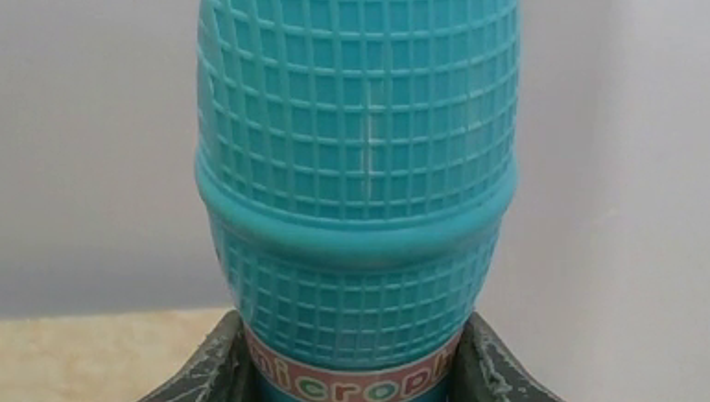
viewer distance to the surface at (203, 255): 92.5 cm
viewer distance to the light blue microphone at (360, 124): 9.1 cm
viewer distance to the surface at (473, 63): 9.3 cm
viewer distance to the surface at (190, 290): 93.9 cm
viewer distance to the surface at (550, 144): 87.8 cm
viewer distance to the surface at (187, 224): 89.2 cm
